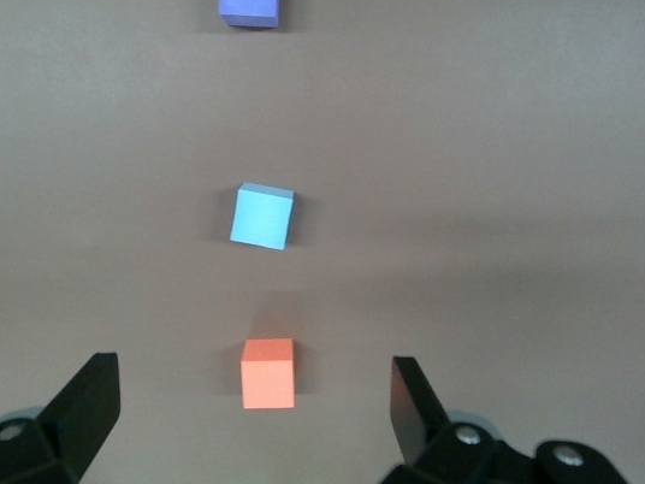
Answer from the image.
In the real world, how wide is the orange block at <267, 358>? 6.0 cm
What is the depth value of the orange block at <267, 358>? 56.5 cm
